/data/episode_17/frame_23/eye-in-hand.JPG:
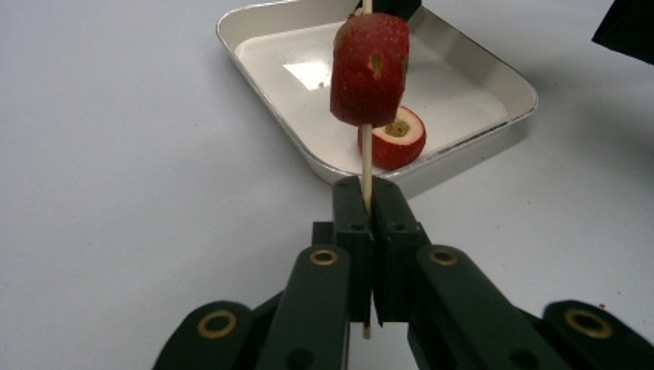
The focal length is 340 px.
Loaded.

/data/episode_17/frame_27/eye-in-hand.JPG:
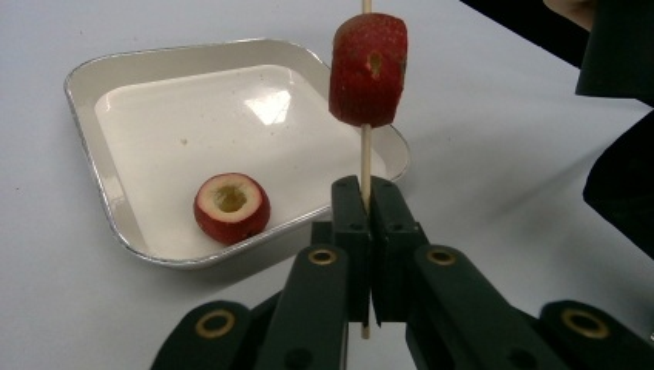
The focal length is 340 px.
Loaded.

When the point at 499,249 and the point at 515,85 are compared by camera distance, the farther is the point at 515,85.
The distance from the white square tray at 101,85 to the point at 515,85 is 0.34 m.
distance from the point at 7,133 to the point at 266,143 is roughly 0.13 m
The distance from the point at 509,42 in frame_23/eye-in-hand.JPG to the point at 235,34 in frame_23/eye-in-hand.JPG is 0.21 m.
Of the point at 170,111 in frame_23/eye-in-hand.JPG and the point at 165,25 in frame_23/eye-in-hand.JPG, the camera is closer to the point at 170,111 in frame_23/eye-in-hand.JPG.
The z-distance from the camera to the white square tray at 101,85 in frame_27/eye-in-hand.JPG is 0.19 m.
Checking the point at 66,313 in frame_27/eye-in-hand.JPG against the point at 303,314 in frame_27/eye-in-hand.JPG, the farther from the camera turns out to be the point at 66,313 in frame_27/eye-in-hand.JPG.
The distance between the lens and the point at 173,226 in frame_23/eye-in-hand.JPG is 0.13 m.
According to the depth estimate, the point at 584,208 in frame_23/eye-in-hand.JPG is 0.16 m from the camera.
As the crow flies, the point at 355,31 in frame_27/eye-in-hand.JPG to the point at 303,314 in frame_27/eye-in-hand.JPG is 0.06 m.
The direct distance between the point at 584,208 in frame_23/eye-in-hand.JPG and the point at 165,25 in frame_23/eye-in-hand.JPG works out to 0.27 m.
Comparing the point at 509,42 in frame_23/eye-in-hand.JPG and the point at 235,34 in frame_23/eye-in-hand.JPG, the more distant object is the point at 509,42 in frame_23/eye-in-hand.JPG.
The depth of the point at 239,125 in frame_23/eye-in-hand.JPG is 0.17 m.
